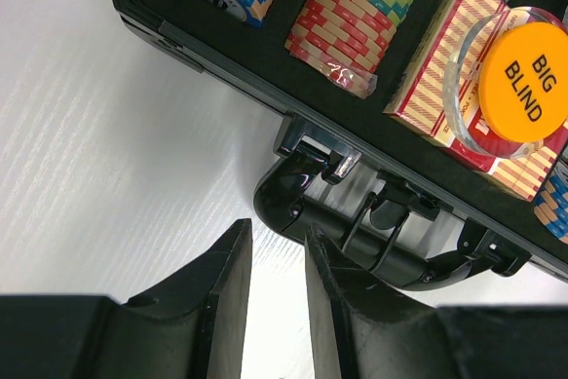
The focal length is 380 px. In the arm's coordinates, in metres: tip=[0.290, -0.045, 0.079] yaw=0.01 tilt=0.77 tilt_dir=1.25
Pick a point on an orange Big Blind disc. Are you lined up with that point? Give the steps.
Orange Big Blind disc: at (529, 73)
Where the gripper would land if it went straight down: (242, 201)
Gap right in the picture ≈ 0.104 m
Gap up in the picture ≈ 0.062 m
Picture right, in the arm's axes = (cos(yaw), sin(yaw)) = (cos(0.01), sin(0.01)) = (1.000, 0.010)
Picture up, in the arm's axes = (-sin(yaw), cos(yaw)) = (-0.010, 1.000)
Move = gap right × picture right + gap up × picture up = 0.104 × (1.000, 0.010) + 0.062 × (-0.010, 1.000) = (0.103, 0.063) m
Target = tip + move = (0.290, -0.045) + (0.103, 0.063) = (0.393, 0.018) m
Distance to move = √(0.103² + 0.063²) = 0.121 m
Lined up (within 0.02 m)? 0.121 ≥ 0.02, so no
